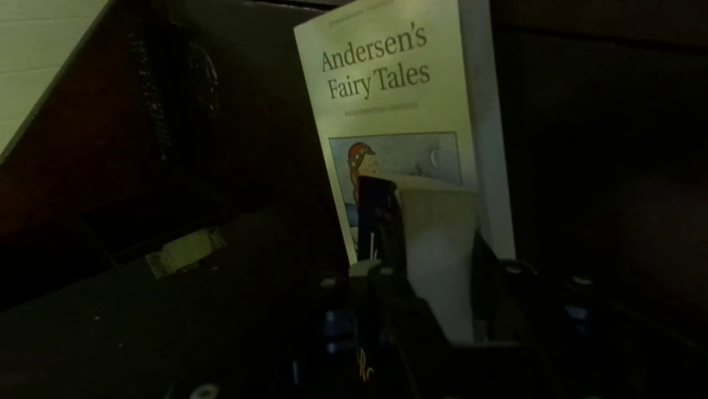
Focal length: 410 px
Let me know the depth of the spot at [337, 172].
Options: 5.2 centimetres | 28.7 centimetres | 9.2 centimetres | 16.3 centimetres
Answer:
28.7 centimetres
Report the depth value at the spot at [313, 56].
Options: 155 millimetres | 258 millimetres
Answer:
258 millimetres
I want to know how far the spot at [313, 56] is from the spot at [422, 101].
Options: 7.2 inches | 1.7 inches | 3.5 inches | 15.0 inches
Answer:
3.5 inches
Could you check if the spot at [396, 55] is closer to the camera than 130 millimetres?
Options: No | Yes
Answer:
No
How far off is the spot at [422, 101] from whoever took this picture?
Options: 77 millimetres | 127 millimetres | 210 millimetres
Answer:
210 millimetres
